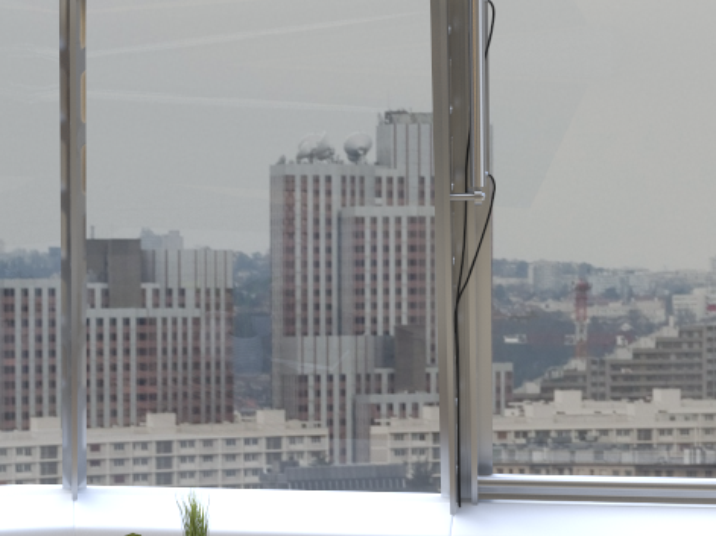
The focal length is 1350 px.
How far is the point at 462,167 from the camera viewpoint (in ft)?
17.7

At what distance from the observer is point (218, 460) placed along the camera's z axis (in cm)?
587

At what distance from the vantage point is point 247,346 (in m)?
5.73

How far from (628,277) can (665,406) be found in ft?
1.85

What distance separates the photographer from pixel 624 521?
5.34m

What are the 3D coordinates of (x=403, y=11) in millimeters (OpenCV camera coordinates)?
(171, -990, 5316)

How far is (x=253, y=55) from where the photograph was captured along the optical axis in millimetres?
5426

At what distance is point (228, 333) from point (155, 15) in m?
1.35

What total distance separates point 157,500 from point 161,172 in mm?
1394

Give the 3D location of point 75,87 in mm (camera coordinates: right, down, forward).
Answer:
(-1108, -709, 5260)

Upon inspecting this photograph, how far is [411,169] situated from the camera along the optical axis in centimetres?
546

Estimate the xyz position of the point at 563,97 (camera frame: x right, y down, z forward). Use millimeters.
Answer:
(783, -651, 5321)

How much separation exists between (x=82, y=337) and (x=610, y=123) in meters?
2.37

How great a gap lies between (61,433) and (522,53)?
256 centimetres

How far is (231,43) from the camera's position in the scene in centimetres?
542

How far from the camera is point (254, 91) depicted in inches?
215

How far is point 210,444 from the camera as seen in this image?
5.86m

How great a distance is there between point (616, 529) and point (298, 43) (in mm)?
2272
